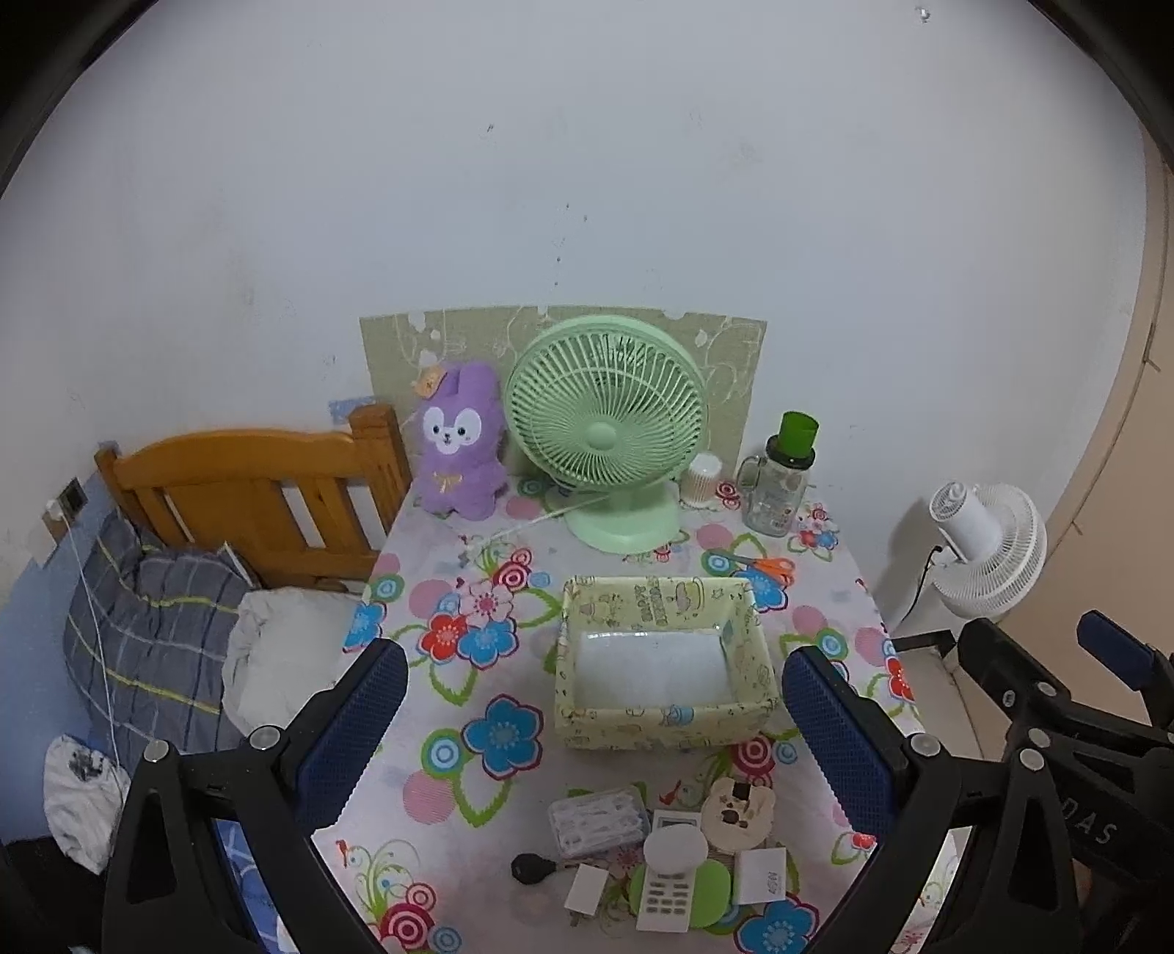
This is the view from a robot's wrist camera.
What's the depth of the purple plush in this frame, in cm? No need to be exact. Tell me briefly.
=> 60 cm from the camera.
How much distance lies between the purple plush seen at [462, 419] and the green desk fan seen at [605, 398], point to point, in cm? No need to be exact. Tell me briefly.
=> Close to 26 cm.
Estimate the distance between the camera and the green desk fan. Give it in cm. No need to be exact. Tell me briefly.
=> I'd say 42 cm.
